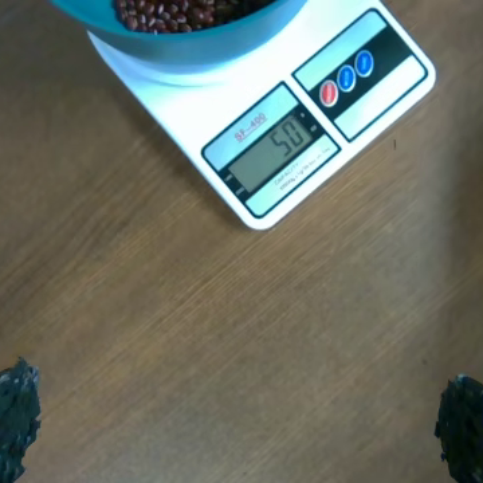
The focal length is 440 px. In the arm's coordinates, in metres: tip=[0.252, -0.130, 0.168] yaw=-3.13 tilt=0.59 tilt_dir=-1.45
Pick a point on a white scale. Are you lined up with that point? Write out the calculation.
White scale: pixel (270, 116)
Spot straight below the gripper: (265, 333)
Error right in the picture: about 0.004 m
Error up in the picture: about 0.132 m
Picture right, in the arm's axes = (cos(yaw), sin(yaw)) = (cos(-3.13), sin(-3.13)) = (-1.000, -0.012)
Picture up, in the arm's axes = (-sin(yaw), cos(yaw)) = (0.012, -1.000)
Move = error right * picture right + error up * picture up = 0.004 * (-1.000, -0.012) + 0.132 * (0.012, -1.000) = (-0.002, -0.132) m
New position = tip + move = (0.252, -0.130) + (-0.002, -0.132) = (0.250, -0.262) m
Length of the move = sqrt((-0.002)^2 + (-0.132)^2) = 0.132 m
Lined up (within 0.02 m)? 0.132 >= 0.02, so no
